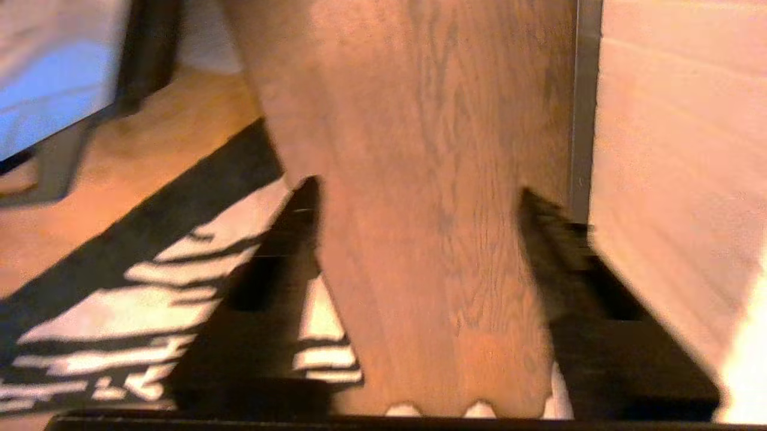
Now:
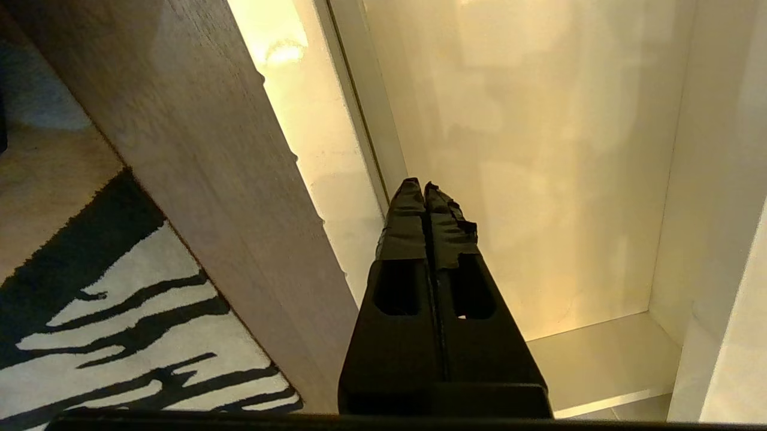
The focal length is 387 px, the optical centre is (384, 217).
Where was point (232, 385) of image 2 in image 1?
[301, 352]
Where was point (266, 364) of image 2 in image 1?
[339, 337]
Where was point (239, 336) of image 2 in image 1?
[322, 303]
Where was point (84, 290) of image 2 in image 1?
[195, 229]
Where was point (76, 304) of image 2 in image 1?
[185, 242]
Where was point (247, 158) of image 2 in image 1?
[375, 123]
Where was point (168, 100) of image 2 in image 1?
[316, 56]
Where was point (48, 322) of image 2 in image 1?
[157, 256]
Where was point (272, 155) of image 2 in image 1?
[399, 123]
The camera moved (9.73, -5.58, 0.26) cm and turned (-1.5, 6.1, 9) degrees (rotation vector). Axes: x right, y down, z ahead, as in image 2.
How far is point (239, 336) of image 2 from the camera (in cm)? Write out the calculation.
Same point in image 1: (322, 303)
Lens distortion: small
With the camera's turn undone = (322, 303) rotated by (1.5, -6.1, -9) degrees = (293, 306)
Disparity in x = 293 - 239 = 54 px
Pixels from centre = 293 - 384 = -91 px
Depth = (focal length · move right - pixels from centre · move ahead) / disparity = (387 · 9.73 - (-91) · 0.26) / 54 = (3765.51 - (-23.66)) / 54 = 3789.17 / 54 = 70.2 cm
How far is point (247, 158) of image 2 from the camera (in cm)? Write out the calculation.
Same point in image 1: (375, 123)
Lens distortion: small
With the camera's turn undone = (375, 123) rotated by (1.5, -6.1, -9) degrees = (318, 117)
Disparity in x = 318 - 247 = 71 px
Pixels from centre = 318 - 384 = -66 px
Depth = (focal length · move right - pixels from centre · move ahead) / disparity = (387 · 9.73 - (-66) · 0.26) / 71 = (3765.51 - (-17.16)) / 71 = 3782.67 / 71 = 53.3 cm
